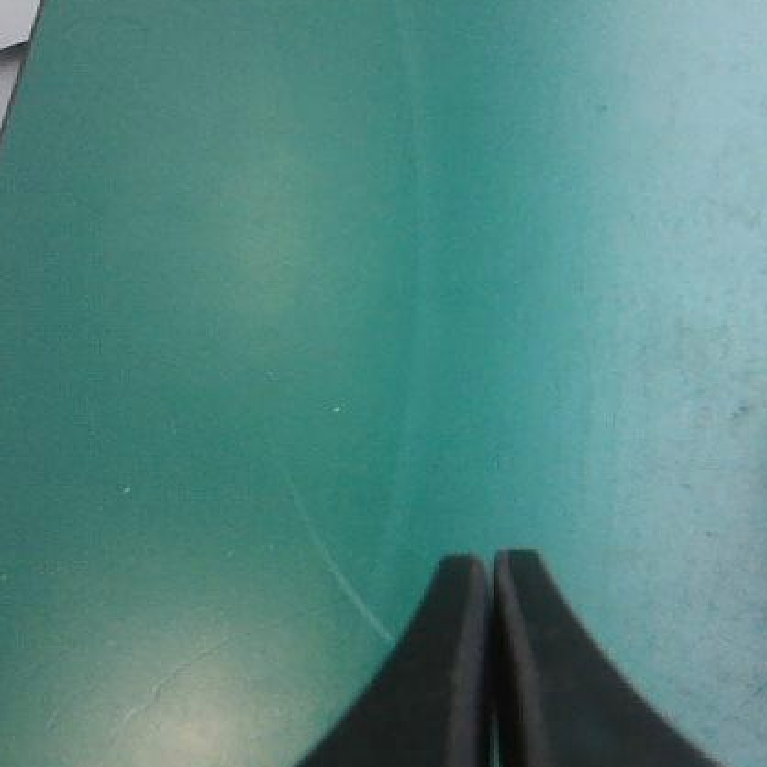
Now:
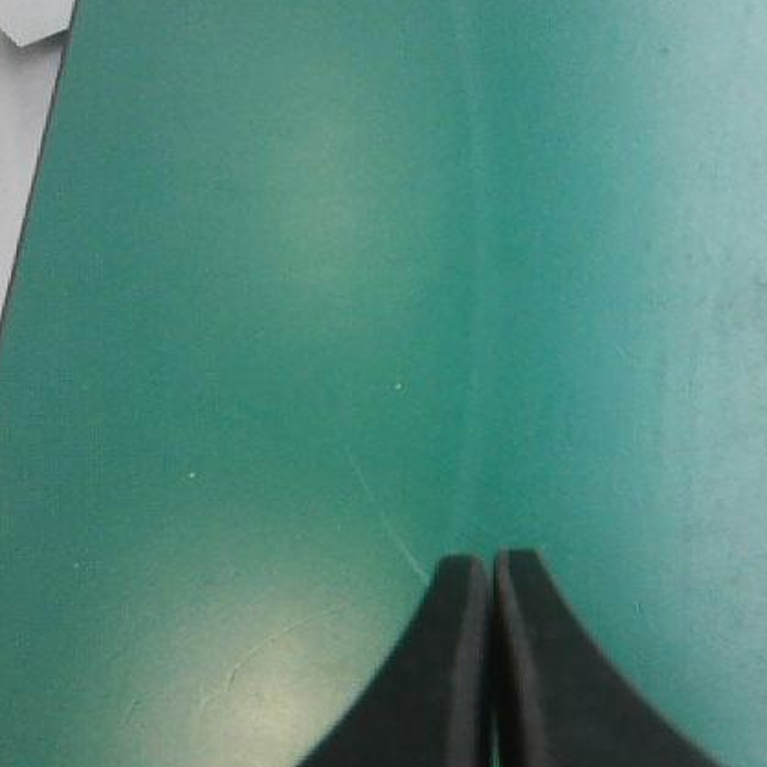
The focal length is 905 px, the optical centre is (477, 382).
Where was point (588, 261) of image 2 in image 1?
[523, 299]
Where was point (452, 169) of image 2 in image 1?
[397, 204]
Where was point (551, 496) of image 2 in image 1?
[479, 521]
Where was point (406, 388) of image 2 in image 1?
[344, 412]
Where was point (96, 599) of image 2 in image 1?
[21, 610]
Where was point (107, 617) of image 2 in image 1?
[32, 629]
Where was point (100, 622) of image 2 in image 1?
[24, 634]
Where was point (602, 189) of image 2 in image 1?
[539, 232]
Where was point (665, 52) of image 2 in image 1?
[602, 107]
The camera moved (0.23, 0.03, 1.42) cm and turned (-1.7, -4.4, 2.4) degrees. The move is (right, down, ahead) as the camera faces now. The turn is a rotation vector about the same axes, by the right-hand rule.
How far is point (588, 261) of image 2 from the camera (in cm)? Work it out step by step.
In image 1: (523, 299)
Lens distortion: small
Without the rotation = (523, 299) rotated by (1.7, 4.4, -2.4) degrees = (589, 268)
Parallax in y = 268 - 261 = 7 px, too small to triangulate
Depth by eye ≈ 33.2 cm
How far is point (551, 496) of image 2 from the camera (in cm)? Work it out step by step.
In image 1: (479, 521)
Lens distortion: small
Without the rotation = (479, 521) rotated by (1.7, 4.4, -2.4) degrees = (554, 492)
Parallax in y = 492 - 496 = -4 px, too small to triangulate
Depth by eye ≈ 30.9 cm
